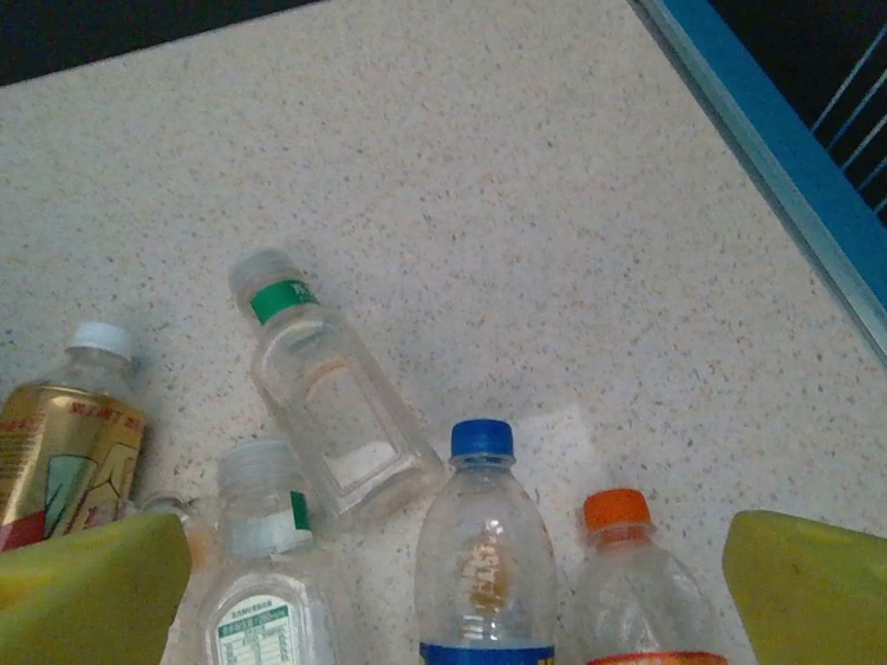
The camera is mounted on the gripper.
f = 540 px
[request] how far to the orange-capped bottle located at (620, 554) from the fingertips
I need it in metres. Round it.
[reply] 0.17 metres
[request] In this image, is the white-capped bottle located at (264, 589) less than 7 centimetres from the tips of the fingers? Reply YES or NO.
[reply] NO
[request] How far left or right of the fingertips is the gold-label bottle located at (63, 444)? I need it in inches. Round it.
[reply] left by 7 inches
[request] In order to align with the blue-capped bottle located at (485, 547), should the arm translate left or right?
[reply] right
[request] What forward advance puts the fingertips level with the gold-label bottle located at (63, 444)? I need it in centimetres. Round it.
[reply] 14 centimetres
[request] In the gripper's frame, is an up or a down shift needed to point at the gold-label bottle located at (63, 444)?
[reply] down
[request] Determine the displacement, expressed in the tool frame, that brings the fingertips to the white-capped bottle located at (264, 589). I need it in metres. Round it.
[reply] left by 0.08 metres; down by 0.12 metres; forward by 0.09 metres
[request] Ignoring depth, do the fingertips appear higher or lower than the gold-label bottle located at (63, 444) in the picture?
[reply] lower
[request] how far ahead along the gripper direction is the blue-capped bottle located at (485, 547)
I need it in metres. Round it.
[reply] 0.09 metres
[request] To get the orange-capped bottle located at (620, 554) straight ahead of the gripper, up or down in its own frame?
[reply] down
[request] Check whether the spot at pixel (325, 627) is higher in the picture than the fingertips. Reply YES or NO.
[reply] NO
